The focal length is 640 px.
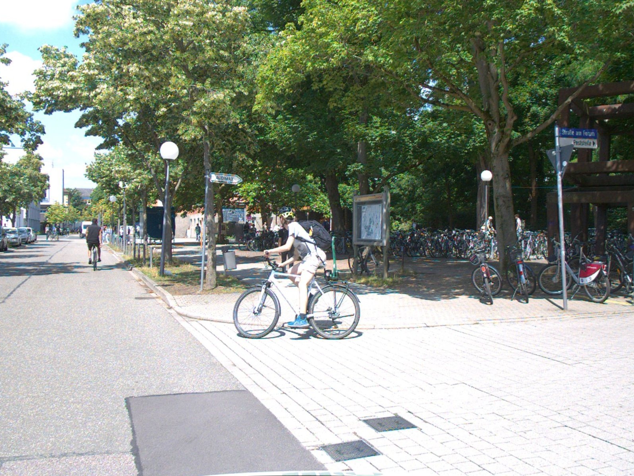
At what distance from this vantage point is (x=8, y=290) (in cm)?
1547

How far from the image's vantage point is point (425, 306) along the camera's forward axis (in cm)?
1155

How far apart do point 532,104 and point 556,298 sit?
2866 centimetres

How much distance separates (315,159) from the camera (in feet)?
78.5

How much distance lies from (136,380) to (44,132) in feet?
60.7

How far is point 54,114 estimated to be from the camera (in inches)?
869

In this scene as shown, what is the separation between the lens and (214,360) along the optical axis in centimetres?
759

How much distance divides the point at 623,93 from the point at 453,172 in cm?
3206

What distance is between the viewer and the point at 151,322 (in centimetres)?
1057

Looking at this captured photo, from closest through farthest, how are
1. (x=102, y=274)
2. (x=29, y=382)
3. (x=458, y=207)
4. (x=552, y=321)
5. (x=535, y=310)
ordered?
(x=29, y=382), (x=552, y=321), (x=535, y=310), (x=102, y=274), (x=458, y=207)

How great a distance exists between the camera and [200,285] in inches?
619

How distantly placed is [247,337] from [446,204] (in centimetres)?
4069

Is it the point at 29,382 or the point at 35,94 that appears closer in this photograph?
the point at 29,382

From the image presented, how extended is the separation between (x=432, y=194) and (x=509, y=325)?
141ft

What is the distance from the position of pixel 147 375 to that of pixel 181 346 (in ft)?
5.36

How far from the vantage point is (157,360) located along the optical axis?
294 inches

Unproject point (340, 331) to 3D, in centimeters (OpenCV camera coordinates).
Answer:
(32, 121, 876)

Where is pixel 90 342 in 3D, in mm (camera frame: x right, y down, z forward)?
(-3039, 1336, 8506)

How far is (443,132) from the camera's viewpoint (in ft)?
71.0

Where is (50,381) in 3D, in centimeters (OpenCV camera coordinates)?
(-265, 136, 630)

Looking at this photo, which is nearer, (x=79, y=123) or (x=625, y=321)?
(x=625, y=321)

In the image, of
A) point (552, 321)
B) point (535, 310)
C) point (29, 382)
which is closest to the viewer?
point (29, 382)

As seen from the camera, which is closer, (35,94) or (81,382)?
(81,382)
